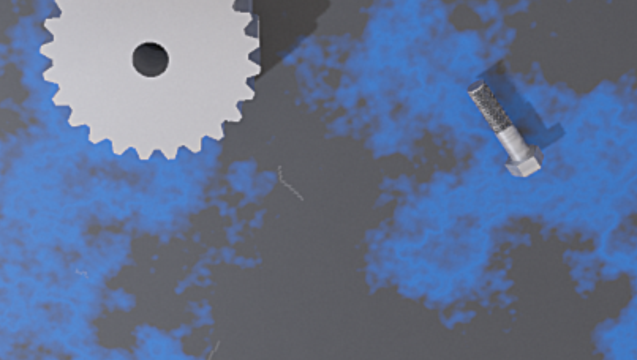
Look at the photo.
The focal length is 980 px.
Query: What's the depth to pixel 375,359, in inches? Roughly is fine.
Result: 11 in
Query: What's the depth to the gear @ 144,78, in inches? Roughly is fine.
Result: 8 in
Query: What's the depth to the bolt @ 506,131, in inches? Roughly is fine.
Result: 9 in
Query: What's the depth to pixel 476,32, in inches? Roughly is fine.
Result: 9 in
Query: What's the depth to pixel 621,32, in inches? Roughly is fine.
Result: 9 in
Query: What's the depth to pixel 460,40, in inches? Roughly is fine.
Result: 9 in
